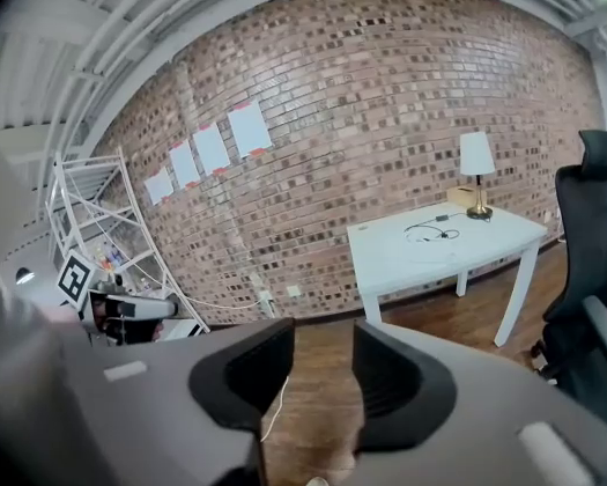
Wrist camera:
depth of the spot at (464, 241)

18.9 in

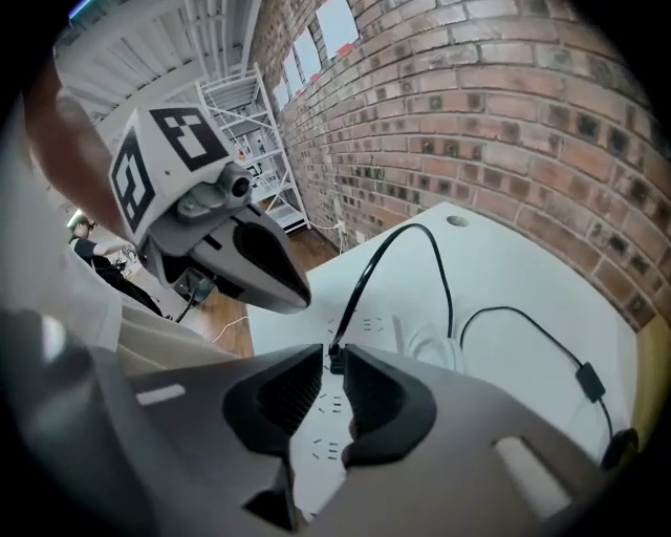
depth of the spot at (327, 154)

33.5 in

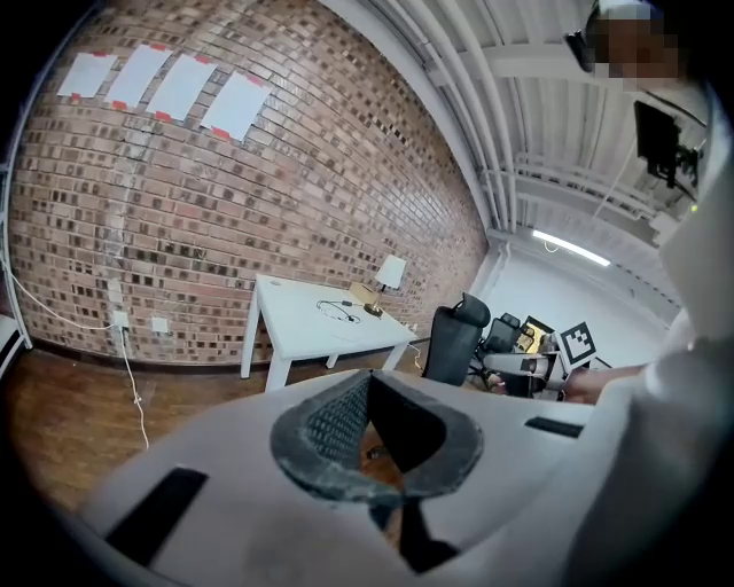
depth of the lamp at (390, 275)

39.9 in

